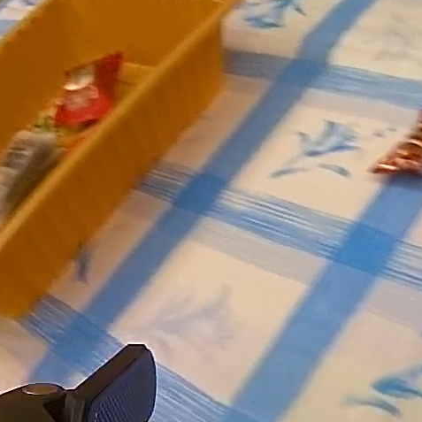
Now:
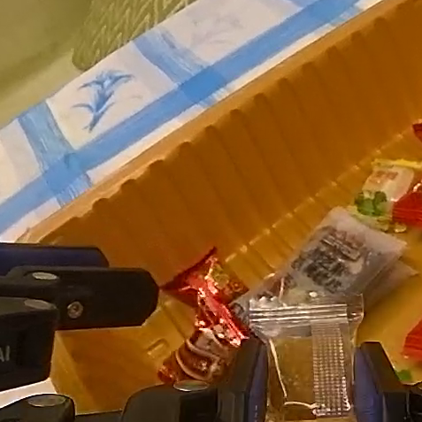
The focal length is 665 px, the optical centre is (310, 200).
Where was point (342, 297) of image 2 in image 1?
[23, 171]
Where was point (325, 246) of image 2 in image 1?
[12, 149]
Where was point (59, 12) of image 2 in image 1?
out of view
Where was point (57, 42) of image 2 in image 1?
out of view
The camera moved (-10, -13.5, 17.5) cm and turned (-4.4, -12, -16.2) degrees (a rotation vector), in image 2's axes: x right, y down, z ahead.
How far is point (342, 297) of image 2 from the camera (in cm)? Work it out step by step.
Same point in image 1: (23, 171)
Lens distortion: too large to triangulate
Estimated depth ~ 27.0 cm
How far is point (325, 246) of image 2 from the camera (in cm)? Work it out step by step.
Same point in image 1: (12, 149)
Lens distortion: too large to triangulate
Estimated depth ~ 28.9 cm
